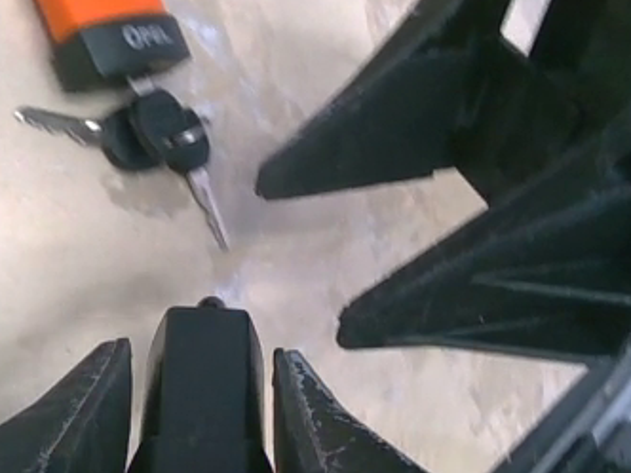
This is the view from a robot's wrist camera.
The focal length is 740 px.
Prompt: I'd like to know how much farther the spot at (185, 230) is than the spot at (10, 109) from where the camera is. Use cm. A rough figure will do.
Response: 5 centimeters

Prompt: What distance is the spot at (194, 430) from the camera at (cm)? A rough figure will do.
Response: 12 centimeters

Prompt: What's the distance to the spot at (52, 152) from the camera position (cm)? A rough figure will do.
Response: 22 centimeters

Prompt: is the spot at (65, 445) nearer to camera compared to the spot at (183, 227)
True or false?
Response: true

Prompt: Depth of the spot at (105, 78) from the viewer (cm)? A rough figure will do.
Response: 22 centimeters

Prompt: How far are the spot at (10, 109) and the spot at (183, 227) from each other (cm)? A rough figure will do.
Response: 7 centimeters

